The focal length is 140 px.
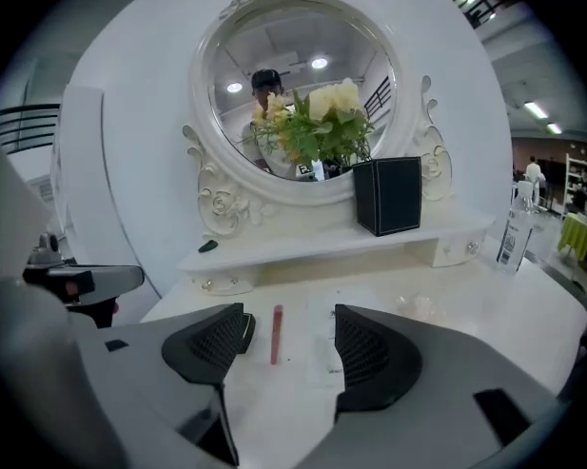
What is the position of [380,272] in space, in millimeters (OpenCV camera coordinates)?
(176, 77, 262)

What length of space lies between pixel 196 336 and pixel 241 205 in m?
0.32

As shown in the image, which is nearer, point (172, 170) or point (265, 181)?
point (265, 181)

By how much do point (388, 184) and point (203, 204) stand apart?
1.349ft

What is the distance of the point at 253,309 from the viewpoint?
0.25 m

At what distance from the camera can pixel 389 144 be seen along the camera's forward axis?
0.24 m

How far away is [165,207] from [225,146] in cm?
35.8

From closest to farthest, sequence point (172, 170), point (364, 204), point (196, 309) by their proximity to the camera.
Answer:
point (364, 204), point (196, 309), point (172, 170)

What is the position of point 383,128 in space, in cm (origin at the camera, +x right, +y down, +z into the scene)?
(20.6, -24.0, 25.3)

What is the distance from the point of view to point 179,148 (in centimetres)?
32.9

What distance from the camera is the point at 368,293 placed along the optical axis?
22.2 cm

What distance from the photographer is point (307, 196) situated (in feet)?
0.98

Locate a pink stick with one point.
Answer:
(276, 334)

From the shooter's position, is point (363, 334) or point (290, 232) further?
point (290, 232)

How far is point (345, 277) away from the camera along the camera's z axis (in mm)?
277

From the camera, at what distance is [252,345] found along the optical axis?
0.18m

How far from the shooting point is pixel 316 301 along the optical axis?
23.7 cm

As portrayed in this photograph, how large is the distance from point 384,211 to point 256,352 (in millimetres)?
282
